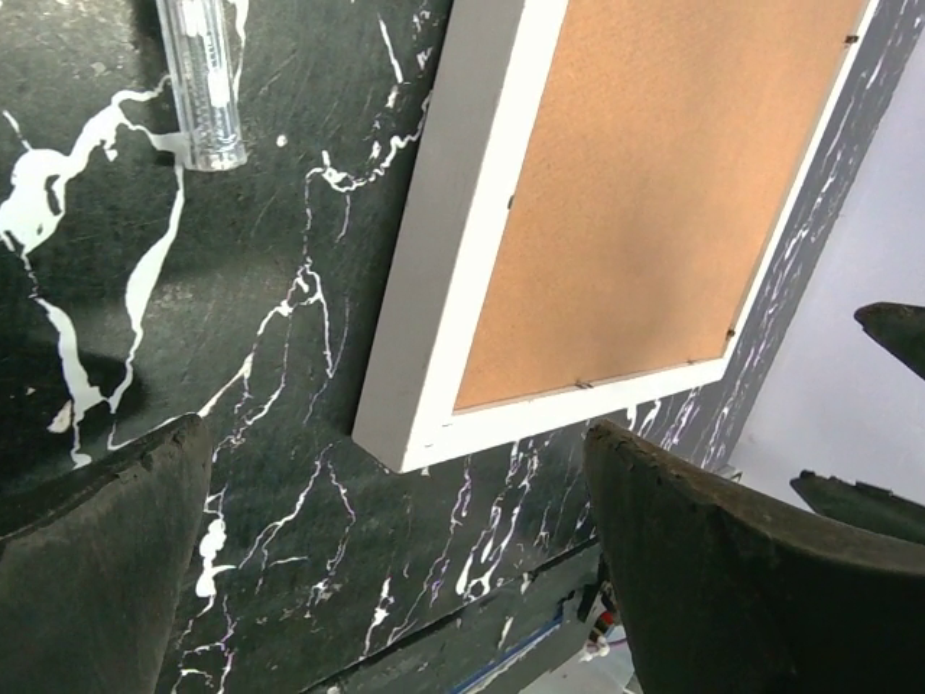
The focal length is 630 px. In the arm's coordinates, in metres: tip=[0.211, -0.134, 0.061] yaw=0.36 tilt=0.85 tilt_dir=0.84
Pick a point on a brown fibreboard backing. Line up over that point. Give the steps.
Brown fibreboard backing: pixel (690, 80)
Spot straight below the gripper: (276, 355)
Offset right in the picture ≈ 0.192 m
Offset up in the picture ≈ 0.060 m
Picture right, in the arm's axes = (cos(yaw), sin(yaw)) = (cos(0.36), sin(0.36)) = (0.936, 0.352)
Picture up, in the arm's axes = (-sin(yaw), cos(yaw)) = (-0.352, 0.936)
Move = offset right × picture right + offset up × picture up = 0.192 × (0.936, 0.352) + 0.060 × (-0.352, 0.936) = (0.159, 0.124) m
New position = tip + move = (0.211, -0.134) + (0.159, 0.124) = (0.370, -0.010) m
Length of the move = √(0.159² + 0.124²) = 0.202 m
Lined up already (within 0.02 m)? 0.202 ≥ 0.02, so no
